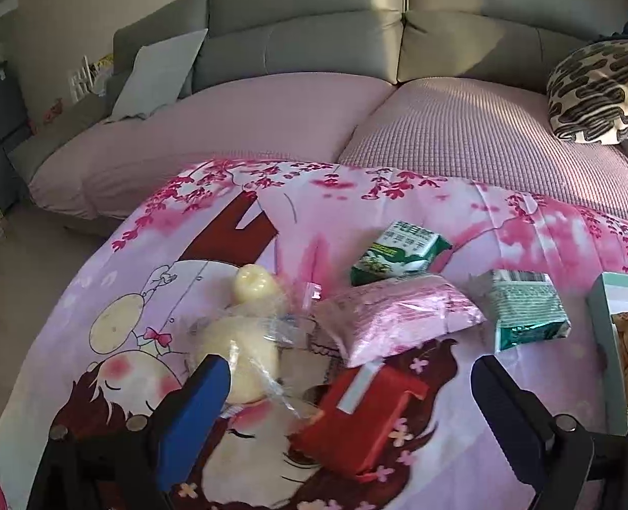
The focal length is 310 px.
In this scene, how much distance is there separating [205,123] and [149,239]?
1.419ft

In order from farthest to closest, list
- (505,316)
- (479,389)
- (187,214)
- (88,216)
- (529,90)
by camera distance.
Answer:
(88,216) → (529,90) → (187,214) → (505,316) → (479,389)

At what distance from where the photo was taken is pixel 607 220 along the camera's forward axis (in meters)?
0.239

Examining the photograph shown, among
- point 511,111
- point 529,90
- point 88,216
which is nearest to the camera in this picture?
point 511,111

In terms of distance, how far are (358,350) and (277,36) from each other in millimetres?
1034

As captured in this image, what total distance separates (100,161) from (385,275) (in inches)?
34.80

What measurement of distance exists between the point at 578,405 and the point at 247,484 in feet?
0.732

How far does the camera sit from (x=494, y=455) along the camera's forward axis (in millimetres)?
131

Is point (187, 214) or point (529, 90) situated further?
point (529, 90)

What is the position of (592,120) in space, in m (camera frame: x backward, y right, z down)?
(-0.307, 0.429, -0.228)

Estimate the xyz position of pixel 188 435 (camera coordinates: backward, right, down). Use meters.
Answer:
(-0.075, -0.039, 0.052)

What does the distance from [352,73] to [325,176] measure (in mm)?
628

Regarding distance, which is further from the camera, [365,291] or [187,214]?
[187,214]

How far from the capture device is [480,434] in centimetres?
14.4

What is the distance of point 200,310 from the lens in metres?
0.235

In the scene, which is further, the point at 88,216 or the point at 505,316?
the point at 88,216

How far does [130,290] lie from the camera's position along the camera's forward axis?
26.1 cm

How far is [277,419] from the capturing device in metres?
0.177

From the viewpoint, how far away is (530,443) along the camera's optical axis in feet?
0.184

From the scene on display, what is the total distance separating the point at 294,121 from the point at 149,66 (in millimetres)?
902

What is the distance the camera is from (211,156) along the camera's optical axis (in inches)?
20.19

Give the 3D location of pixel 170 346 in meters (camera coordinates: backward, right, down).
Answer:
(-0.216, -0.113, 0.069)

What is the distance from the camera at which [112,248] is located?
31.3cm
